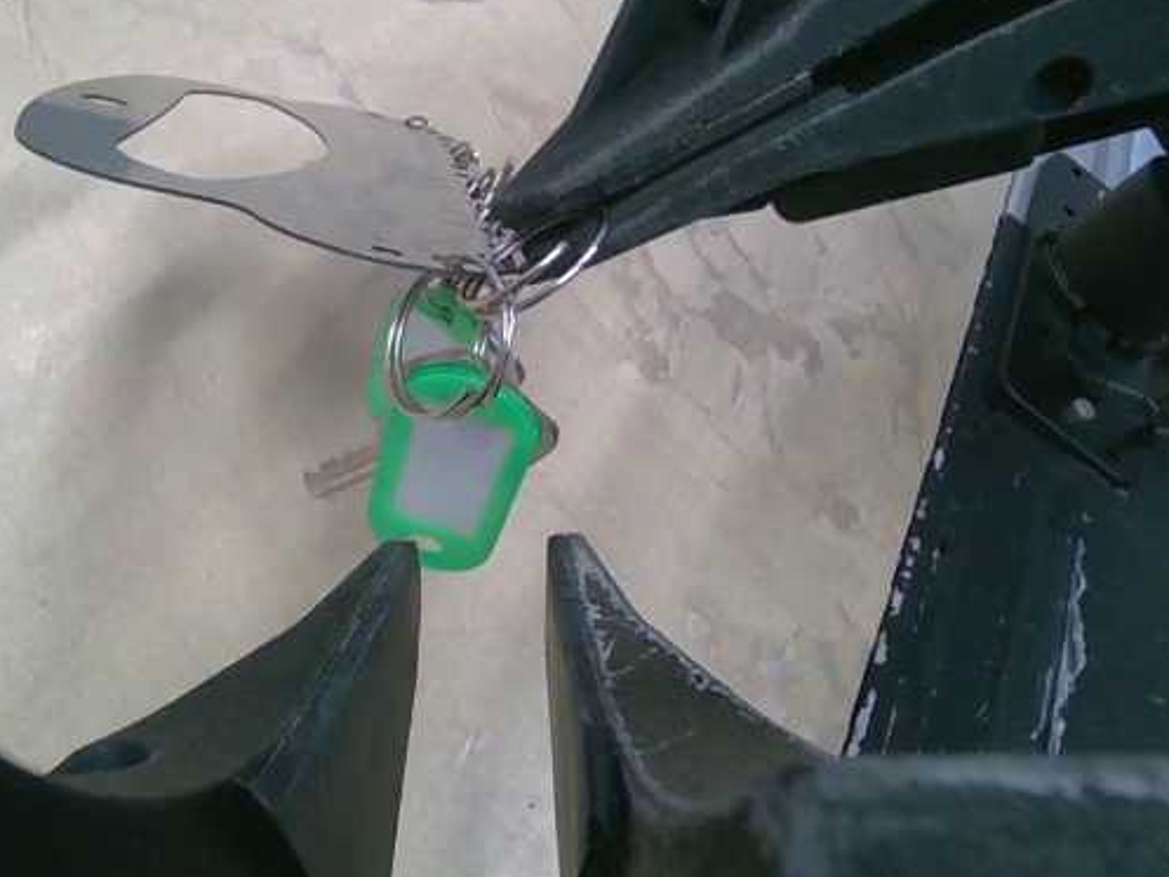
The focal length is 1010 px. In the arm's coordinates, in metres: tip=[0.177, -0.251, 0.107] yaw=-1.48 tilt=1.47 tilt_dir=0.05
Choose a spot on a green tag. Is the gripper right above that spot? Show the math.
Green tag: at (452, 478)
Where the gripper would land: (479, 564)
Error right in the image ≈ -0.007 m
Error up in the image ≈ 0.009 m
Image right, in the arm's axes = (cos(yaw), sin(yaw)) = (cos(-1.48), sin(-1.48)) = (0.091, -0.996)
Image up, in the arm's axes = (-sin(yaw), cos(yaw)) = (0.996, 0.091)
Move = error right × image right + error up × image up = -0.007 × (0.091, -0.996) + 0.009 × (0.996, 0.091) = (0.008, 0.008) m
Goal = tip + move = (0.177, -0.251) + (0.008, 0.008) = (0.185, -0.243) m
Distance to move = √(0.008² + 0.008²) = 0.011 m
Lined up (within 0.02 m)? 0.011 < 0.02, so yes
